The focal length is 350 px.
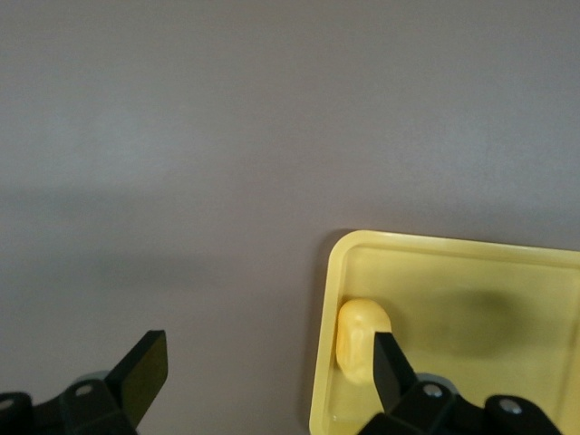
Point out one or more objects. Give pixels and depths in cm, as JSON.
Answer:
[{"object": "potato", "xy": [360, 337], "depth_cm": 36.5}]

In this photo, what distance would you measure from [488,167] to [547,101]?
0.293 feet

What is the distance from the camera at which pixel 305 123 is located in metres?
0.38

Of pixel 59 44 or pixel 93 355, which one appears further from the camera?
pixel 93 355

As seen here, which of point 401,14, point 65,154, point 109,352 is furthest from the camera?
point 109,352

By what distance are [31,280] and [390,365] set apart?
1.458ft

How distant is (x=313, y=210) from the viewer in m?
0.39

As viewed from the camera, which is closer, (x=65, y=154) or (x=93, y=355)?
(x=65, y=154)

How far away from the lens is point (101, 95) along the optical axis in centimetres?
38.1

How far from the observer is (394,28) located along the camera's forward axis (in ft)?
1.19

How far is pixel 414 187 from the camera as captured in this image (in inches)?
15.07

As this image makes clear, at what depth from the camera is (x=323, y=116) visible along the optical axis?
376mm

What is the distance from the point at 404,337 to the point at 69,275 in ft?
1.30

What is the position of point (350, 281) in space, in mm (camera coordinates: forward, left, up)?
(401, -66, -68)

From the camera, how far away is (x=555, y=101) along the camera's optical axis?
0.37m

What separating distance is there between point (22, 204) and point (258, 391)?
1.146ft

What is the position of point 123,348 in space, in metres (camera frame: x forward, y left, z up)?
(0.415, 0.201, -0.151)

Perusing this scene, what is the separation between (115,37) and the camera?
374 millimetres
